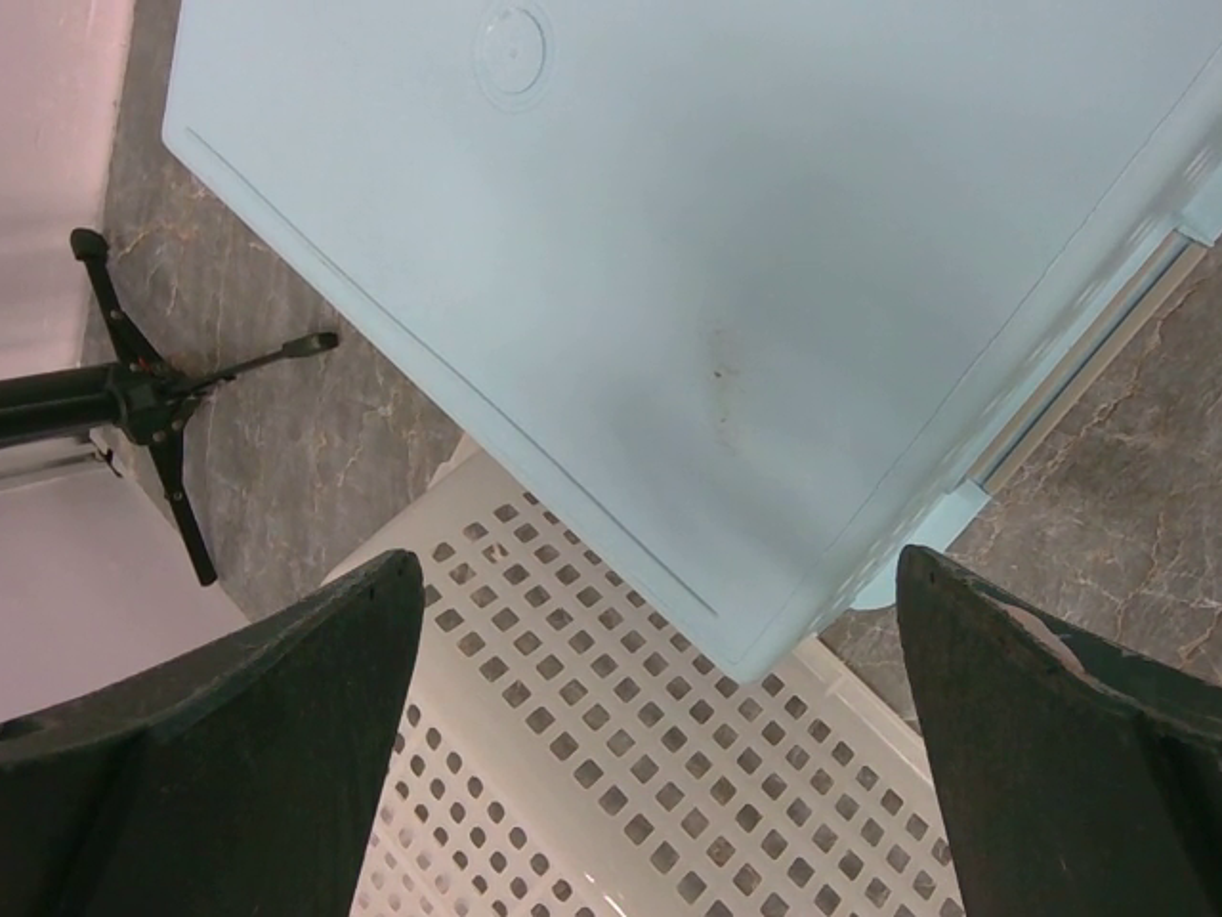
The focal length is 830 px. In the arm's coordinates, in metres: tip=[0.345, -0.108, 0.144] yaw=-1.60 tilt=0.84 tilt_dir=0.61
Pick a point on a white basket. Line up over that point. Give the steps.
White basket: at (621, 784)
Going straight down, the gripper lands at: (765, 504)
Gap right in the image ≈ -0.046 m
Gap up in the image ≈ -0.092 m
Image right, in the arm's axes = (cos(yaw), sin(yaw)) = (cos(-1.60), sin(-1.60)) = (-0.029, -1.000)
Image up, in the arm's axes = (-sin(yaw), cos(yaw)) = (1.000, -0.029)
Move = gap right × image right + gap up × image up = -0.046 × (-0.029, -1.000) + (-0.092) × (1.000, -0.029) = (-0.091, 0.049) m
Goal = tip + move = (0.345, -0.108) + (-0.091, 0.049) = (0.254, -0.059) m
Length of the move = √((-0.091)² + 0.049²) = 0.103 m
Already lined up (within 0.02 m)? 0.103 ≥ 0.02, so no
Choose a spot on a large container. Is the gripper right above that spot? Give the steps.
Large container: at (745, 243)
Going straight down, the gripper lands at: (765, 504)
Gap right in the image ≈ -0.006 m
Gap up in the image ≈ 0.056 m
Image right, in the arm's axes = (cos(yaw), sin(yaw)) = (cos(-1.60), sin(-1.60)) = (-0.029, -1.000)
Image up, in the arm's axes = (-sin(yaw), cos(yaw)) = (1.000, -0.029)
Move = gap right × image right + gap up × image up = -0.006 × (-0.029, -1.000) + 0.056 × (1.000, -0.029) = (0.056, 0.004) m
Goal = tip + move = (0.345, -0.108) + (0.056, 0.004) = (0.401, -0.104) m
Length of the move = √(0.056² + 0.004²) = 0.056 m
Lined up (within 0.02 m)? 0.056 ≥ 0.02, so no
